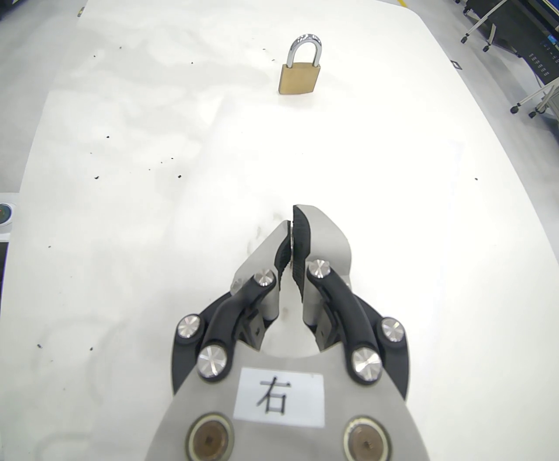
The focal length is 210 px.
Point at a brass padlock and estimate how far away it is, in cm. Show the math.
Position in the image: (298, 79)
Opposite edges: (286, 62), (320, 68)
Size in pixels = √((320 − 286)² + (68 − 62)²) = 35 px
True size ≈ 4.0 cm
Depth = focal length × true size ÷ size in pixels = 210 × 4.0 ÷ 35 = 24.0 cm
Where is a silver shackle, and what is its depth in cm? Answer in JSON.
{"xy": [307, 37], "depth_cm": 20.5}
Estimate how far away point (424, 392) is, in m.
0.156
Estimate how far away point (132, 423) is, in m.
0.125
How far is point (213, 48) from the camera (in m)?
0.263
